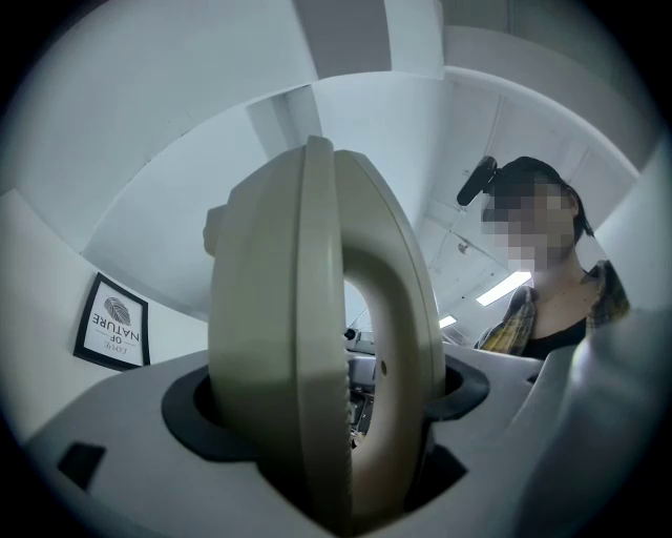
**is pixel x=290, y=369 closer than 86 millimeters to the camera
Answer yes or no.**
Yes

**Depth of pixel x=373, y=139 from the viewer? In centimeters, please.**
Approx. 61.1 centimeters

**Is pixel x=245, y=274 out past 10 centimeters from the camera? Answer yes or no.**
No

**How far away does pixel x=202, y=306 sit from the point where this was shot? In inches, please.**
Approx. 24.3 inches

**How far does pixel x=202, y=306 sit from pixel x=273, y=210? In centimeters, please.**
Approx. 85.3 centimeters

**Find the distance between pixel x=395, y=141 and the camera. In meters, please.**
Approx. 0.733 meters

